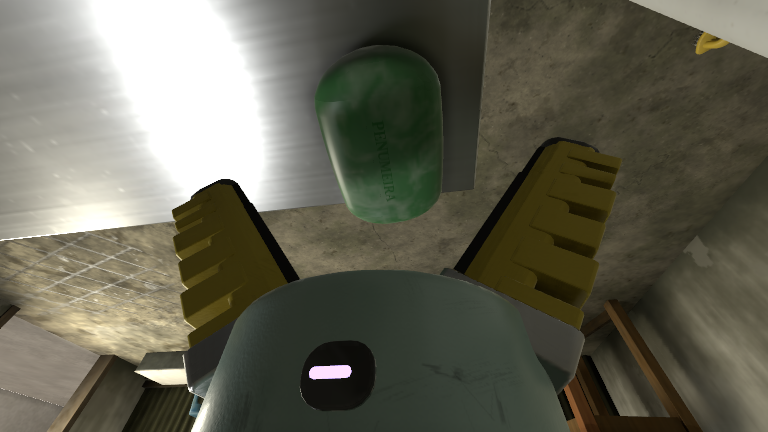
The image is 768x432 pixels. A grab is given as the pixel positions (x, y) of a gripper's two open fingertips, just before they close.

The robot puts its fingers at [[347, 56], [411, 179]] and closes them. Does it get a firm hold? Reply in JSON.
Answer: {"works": false, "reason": "too_narrow"}

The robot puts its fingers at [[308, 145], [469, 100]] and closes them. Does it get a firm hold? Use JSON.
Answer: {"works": true}

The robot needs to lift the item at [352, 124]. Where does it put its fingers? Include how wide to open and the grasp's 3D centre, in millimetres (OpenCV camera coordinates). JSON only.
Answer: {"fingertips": [[313, 144], [462, 126]], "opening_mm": 76, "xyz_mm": [1, -41, 144]}

